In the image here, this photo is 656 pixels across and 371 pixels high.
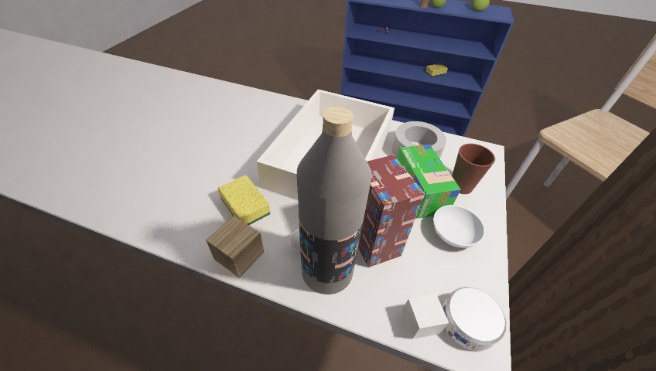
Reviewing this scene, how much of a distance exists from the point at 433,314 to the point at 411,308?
31 mm

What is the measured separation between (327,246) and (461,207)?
0.328m

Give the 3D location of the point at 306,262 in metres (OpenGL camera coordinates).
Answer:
(-0.031, -0.113, -0.465)

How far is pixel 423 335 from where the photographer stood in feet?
1.514

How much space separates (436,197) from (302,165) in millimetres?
325

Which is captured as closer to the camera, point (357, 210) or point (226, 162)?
point (357, 210)

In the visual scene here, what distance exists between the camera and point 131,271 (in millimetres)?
1262

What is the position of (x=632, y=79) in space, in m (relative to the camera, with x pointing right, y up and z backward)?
(1.191, 0.413, -1.237)

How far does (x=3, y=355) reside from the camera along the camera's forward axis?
41.03 inches

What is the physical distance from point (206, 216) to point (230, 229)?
0.119m

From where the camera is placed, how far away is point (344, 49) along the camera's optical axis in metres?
1.514

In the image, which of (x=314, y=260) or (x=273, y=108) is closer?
(x=314, y=260)

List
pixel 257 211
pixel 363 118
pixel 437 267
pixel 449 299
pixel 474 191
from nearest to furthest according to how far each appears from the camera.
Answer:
pixel 449 299 → pixel 437 267 → pixel 257 211 → pixel 474 191 → pixel 363 118

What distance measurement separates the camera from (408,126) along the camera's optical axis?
2.474ft

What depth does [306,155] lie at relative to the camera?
35.5cm

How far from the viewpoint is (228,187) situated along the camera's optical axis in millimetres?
618

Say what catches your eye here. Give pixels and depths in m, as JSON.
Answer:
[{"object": "sponge", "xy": [244, 200], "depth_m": 0.596}, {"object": "bowl", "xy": [459, 226], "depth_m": 0.608}, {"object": "box", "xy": [388, 211], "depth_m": 0.439}, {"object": "block", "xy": [236, 246], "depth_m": 0.496}]

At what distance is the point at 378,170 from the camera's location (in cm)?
47.1
